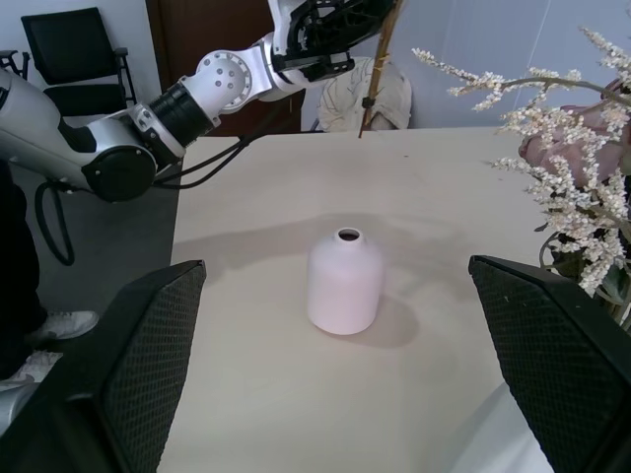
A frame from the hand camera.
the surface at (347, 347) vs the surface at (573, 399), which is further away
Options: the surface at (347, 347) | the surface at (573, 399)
the surface at (347, 347)
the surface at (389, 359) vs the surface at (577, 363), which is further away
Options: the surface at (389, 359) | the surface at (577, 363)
the surface at (389, 359)
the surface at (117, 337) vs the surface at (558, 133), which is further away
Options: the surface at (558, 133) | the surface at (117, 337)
the surface at (558, 133)
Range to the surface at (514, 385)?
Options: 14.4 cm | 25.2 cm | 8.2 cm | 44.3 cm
8.2 cm
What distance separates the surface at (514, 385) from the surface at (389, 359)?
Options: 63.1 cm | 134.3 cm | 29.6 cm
29.6 cm
